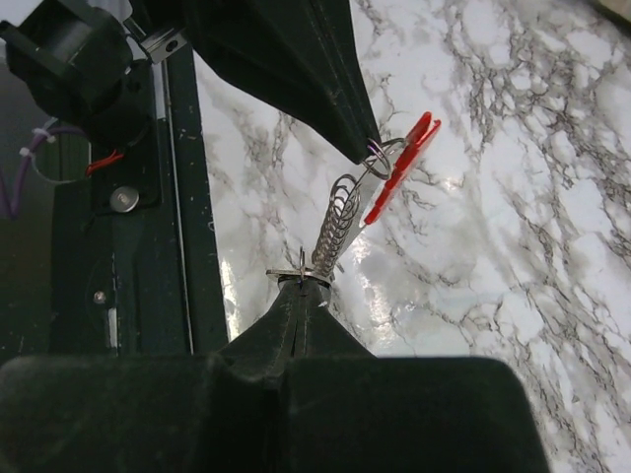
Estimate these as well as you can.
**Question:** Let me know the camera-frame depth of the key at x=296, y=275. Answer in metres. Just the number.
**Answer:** 0.148

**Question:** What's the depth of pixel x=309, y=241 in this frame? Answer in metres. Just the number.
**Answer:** 0.375

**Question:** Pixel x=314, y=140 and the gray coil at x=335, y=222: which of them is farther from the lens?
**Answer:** pixel x=314, y=140

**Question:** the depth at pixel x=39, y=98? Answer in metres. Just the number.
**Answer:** 0.328

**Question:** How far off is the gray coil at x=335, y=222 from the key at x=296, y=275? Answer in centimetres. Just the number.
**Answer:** 2.6

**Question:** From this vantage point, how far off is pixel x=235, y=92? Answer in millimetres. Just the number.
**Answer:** 445

